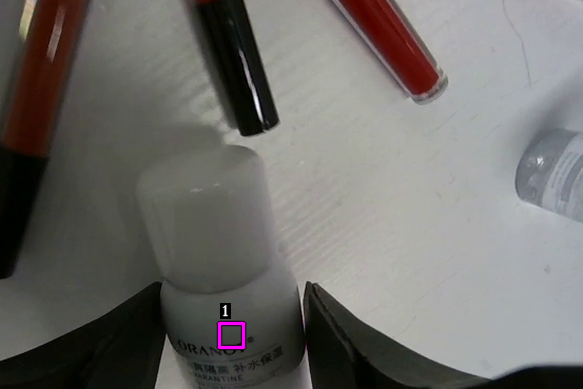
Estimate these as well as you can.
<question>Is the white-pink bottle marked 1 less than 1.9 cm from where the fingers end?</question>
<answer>no</answer>
